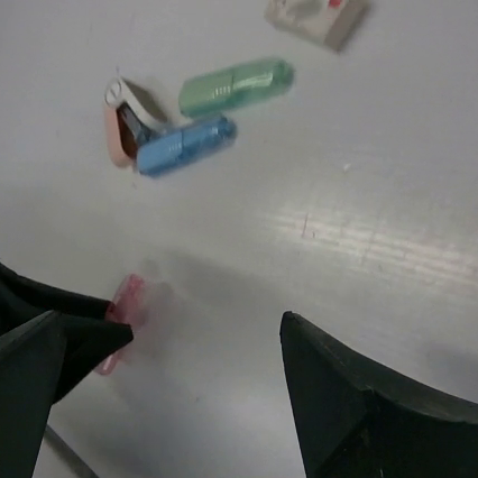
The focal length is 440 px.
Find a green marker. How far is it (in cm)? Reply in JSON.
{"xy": [241, 84], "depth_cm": 28.7}
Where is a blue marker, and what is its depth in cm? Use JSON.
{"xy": [182, 146], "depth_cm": 31.5}
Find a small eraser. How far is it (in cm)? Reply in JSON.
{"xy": [321, 21], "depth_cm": 24.6}
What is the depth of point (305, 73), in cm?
26.8
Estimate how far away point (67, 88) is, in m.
0.444
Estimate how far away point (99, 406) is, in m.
0.368
